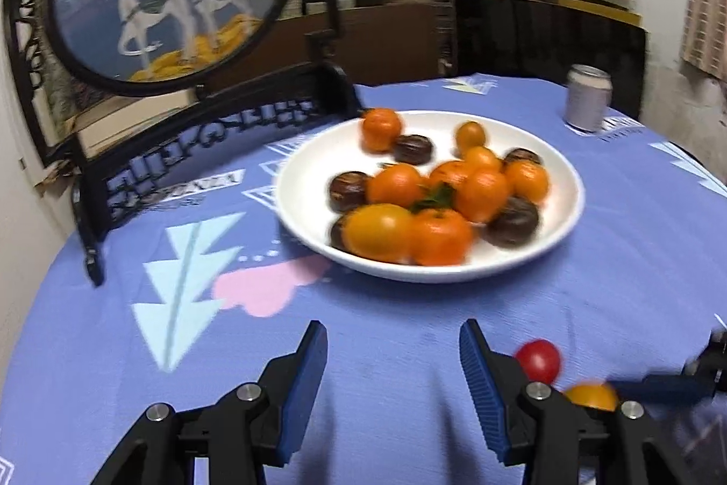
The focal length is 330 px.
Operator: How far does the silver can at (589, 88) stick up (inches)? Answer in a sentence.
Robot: Its top is 3.4in up.
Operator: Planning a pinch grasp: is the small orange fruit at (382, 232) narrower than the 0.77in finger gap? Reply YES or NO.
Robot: NO
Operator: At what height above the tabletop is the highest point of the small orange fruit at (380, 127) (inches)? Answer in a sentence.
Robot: It reaches 1.9in.
